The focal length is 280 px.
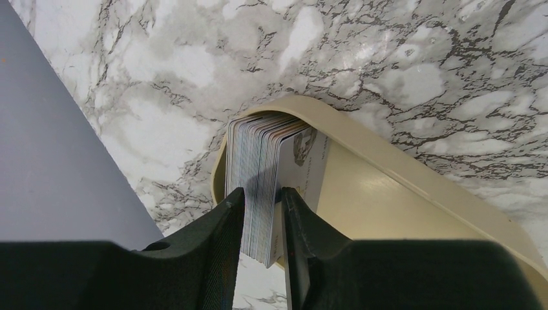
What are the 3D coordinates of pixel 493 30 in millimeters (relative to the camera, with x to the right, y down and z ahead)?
(100, -59, 128)

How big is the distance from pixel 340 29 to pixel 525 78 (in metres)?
0.091

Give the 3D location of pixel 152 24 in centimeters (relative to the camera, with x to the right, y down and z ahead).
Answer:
(-9.4, -10.2, 21.1)

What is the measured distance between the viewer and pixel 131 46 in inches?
9.00

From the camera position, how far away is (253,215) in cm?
15.6

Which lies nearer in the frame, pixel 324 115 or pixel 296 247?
pixel 296 247

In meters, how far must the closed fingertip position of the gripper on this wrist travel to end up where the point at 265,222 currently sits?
0.017

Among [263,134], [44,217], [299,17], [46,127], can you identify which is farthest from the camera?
[46,127]

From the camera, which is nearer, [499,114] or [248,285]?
[499,114]

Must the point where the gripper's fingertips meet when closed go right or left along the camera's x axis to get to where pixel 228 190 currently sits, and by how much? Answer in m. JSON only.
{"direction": "left", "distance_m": 0.020}

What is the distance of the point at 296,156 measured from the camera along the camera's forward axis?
0.487 feet

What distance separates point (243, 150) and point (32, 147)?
0.271 metres

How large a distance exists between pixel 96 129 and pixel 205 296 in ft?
0.961

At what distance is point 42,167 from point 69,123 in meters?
0.056

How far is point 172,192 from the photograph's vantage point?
278mm

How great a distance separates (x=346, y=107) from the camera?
17.1cm

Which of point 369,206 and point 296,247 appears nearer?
point 296,247

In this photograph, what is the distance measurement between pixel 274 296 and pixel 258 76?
208mm

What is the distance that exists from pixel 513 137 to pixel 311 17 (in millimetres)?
124

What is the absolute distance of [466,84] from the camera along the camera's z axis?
0.460ft

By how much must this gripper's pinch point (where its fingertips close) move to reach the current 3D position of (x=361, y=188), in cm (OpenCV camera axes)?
(6.4, 0.2, 3.8)

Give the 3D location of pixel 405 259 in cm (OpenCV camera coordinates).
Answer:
(1.5, 1.2, 3.3)

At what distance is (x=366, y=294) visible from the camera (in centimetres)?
3.1

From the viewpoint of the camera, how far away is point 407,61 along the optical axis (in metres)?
0.148

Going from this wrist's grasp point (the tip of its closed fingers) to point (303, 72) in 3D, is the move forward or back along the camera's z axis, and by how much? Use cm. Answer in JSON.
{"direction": "forward", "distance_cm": 2.6}

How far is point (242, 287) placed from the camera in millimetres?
290

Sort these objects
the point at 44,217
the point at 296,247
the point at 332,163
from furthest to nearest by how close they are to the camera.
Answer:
the point at 44,217
the point at 332,163
the point at 296,247
